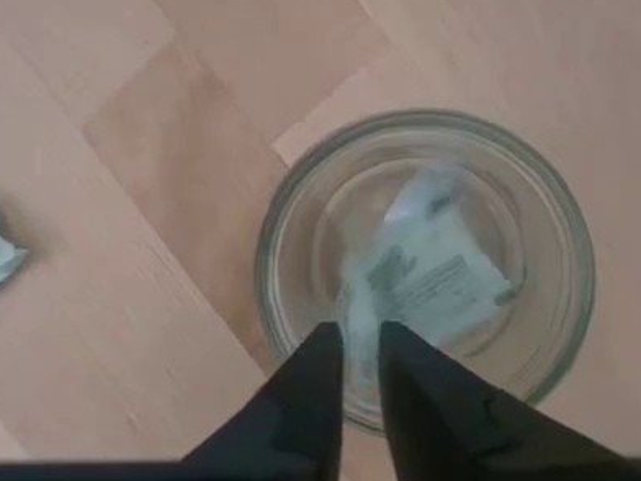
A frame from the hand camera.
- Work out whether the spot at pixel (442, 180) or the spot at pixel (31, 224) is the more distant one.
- The spot at pixel (31, 224), by depth.
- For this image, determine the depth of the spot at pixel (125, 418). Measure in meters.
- 0.178 meters or so.
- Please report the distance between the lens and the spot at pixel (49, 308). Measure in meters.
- Roughly 0.181 meters from the viewpoint.
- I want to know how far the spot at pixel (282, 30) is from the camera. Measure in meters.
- Somewhere near 0.163 meters.
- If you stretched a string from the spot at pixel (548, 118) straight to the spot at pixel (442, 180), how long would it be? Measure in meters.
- 0.035 meters
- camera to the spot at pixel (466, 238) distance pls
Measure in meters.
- Estimated at 0.145 meters.
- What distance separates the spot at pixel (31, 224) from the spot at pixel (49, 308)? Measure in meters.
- Just about 0.030 meters.
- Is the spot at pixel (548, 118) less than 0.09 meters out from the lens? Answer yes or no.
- No
